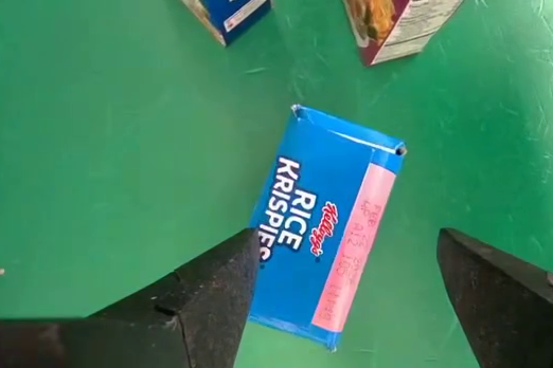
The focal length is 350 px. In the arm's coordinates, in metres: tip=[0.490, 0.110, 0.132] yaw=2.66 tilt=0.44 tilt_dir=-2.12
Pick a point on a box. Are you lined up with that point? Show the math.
Box: pixel (320, 206)
Going straight down, the gripper lands at: (351, 243)
Gap right in the picture ~ -0.011 m
Gap up in the picture ~ 0.013 m
Picture right, in the arm's axes = (cos(yaw), sin(yaw)) = (cos(2.66), sin(2.66)) = (-0.886, 0.463)
Picture up, in the arm's axes = (-sin(yaw), cos(yaw)) = (-0.463, -0.886)
Move = gap right * picture right + gap up * picture up = -0.011 * (-0.886, 0.463) + 0.013 * (-0.463, -0.886) = (0.004, -0.017) m
New position = tip + move = (0.490, 0.110) + (0.004, -0.017) = (0.494, 0.093) m
Length of the move = sqrt(0.004**2 + (-0.017)**2) = 0.017 m
Lined up (within 0.02 m)? 0.017 < 0.02, so yes
